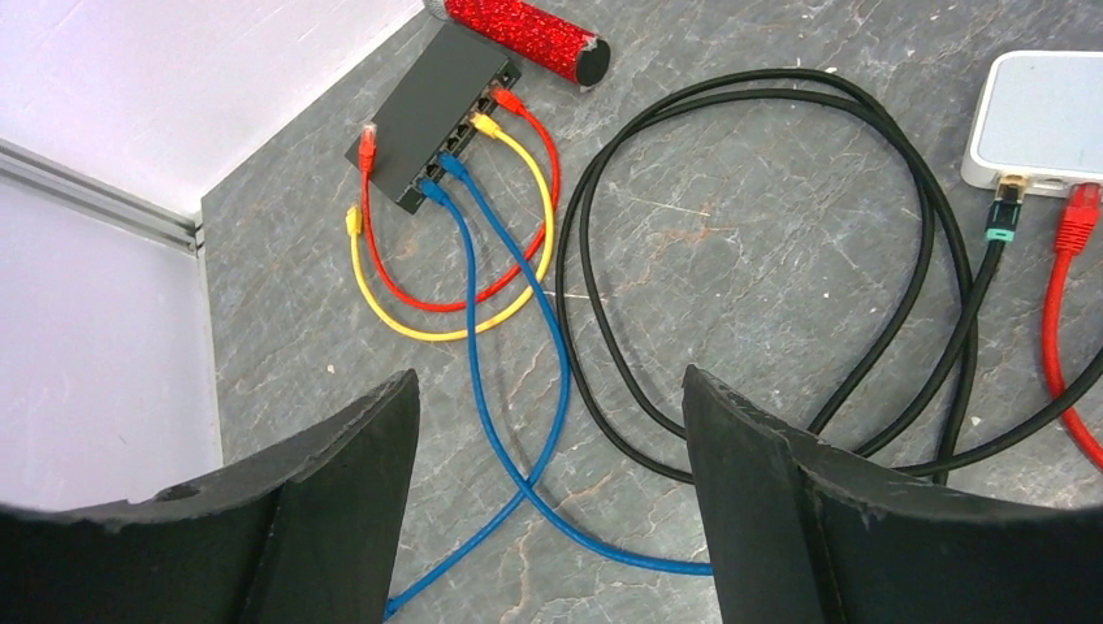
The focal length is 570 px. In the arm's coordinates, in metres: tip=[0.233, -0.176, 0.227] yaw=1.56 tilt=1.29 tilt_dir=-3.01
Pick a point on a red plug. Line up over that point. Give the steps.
Red plug: pixel (1073, 233)
Where the gripper would land: (719, 467)
Gap right in the picture ≈ 0.185 m
Gap up in the picture ≈ 0.098 m
Picture right, in the arm's axes = (cos(yaw), sin(yaw)) = (cos(1.56), sin(1.56)) = (0.011, 1.000)
Picture up, in the arm's axes = (-sin(yaw), cos(yaw)) = (-1.000, 0.011)
Move = gap right * picture right + gap up * picture up = 0.185 * (0.011, 1.000) + 0.098 * (-1.000, 0.011) = (-0.096, 0.186) m
New position = tip + move = (0.233, -0.176) + (-0.096, 0.186) = (0.137, 0.010) m
Distance to move = sqrt((-0.096)^2 + 0.186^2) = 0.209 m
Lined up to begin with (within 0.02 m)? 0.209 >= 0.02, so no
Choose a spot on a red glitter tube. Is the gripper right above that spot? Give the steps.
Red glitter tube: pixel (522, 26)
Where the gripper would land: (719, 467)
Gap right in the picture ≈ -0.113 m
Gap up in the picture ≈ 0.351 m
Picture right, in the arm's axes = (cos(yaw), sin(yaw)) = (cos(1.56), sin(1.56)) = (0.011, 1.000)
Picture up, in the arm's axes = (-sin(yaw), cos(yaw)) = (-1.000, 0.011)
Move = gap right * picture right + gap up * picture up = -0.113 * (0.011, 1.000) + 0.351 * (-1.000, 0.011) = (-0.352, -0.109) m
New position = tip + move = (0.233, -0.176) + (-0.352, -0.109) = (-0.119, -0.285) m
Distance to move = sqrt((-0.352)^2 + (-0.109)^2) = 0.368 m
Lined up (within 0.02 m)? 0.368 >= 0.02, so no
